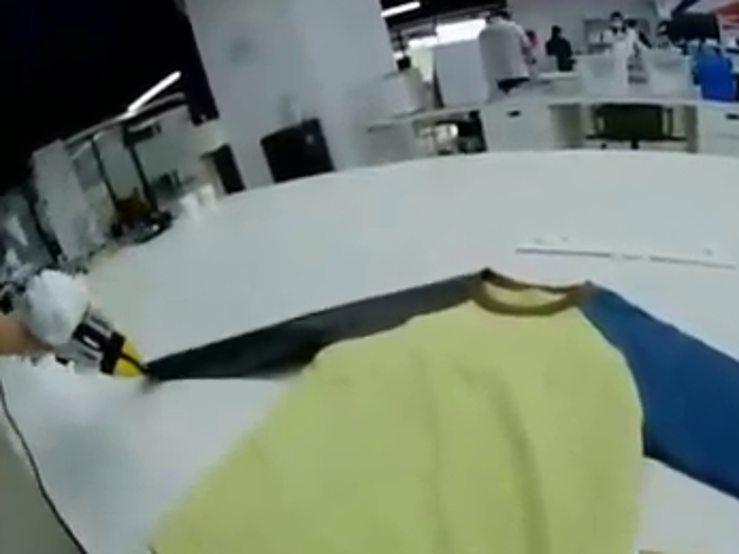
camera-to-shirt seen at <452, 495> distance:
0.27 m
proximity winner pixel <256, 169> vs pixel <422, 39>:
pixel <256, 169>
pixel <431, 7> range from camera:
5.98 m
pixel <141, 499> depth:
0.35 m
